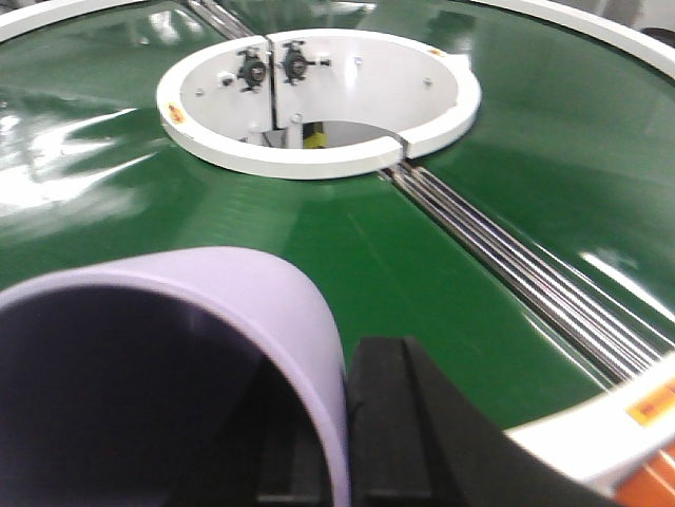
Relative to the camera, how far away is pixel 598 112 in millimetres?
1054

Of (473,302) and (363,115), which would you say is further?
(363,115)

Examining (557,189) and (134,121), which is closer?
(557,189)

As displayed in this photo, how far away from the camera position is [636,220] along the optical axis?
788 millimetres

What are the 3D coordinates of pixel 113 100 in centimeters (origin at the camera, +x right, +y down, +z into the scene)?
(-43.9, -26.4, 103.5)

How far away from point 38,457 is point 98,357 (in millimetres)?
28

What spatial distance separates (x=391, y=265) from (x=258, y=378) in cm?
60.5

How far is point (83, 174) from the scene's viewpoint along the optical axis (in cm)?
84.0

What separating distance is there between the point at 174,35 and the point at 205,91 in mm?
282

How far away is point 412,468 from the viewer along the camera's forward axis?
73mm

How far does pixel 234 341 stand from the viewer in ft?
0.58

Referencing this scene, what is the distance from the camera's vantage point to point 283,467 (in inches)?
3.10

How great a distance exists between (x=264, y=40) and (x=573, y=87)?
0.69 meters

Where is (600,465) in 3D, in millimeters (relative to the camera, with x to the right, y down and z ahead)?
(223, 195, 443)

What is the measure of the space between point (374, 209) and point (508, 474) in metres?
0.73

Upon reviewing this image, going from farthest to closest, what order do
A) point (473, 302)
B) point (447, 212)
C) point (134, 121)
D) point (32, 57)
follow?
1. point (32, 57)
2. point (134, 121)
3. point (447, 212)
4. point (473, 302)

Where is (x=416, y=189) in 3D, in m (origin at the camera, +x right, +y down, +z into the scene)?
(0.129, -0.073, 0.838)

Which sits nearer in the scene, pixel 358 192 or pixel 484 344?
pixel 484 344

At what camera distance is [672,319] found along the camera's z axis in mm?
641

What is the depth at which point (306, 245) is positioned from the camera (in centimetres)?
72.7

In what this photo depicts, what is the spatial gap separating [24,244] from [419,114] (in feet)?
2.84

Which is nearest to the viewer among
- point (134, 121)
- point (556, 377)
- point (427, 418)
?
point (427, 418)

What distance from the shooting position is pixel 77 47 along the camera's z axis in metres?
1.23
